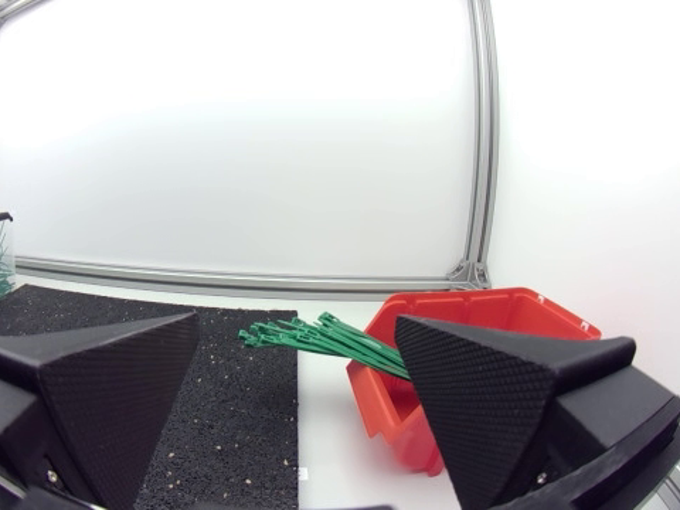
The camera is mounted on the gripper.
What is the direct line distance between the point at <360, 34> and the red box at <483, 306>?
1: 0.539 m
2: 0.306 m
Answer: 1
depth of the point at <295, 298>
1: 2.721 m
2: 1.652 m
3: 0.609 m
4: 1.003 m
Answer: 3
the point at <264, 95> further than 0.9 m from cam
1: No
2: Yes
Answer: 1
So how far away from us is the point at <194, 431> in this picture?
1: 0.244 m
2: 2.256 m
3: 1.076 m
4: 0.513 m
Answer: 1
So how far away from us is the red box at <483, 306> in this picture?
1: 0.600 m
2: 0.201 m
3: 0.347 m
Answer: 3
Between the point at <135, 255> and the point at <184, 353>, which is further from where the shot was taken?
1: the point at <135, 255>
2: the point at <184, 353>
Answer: 1
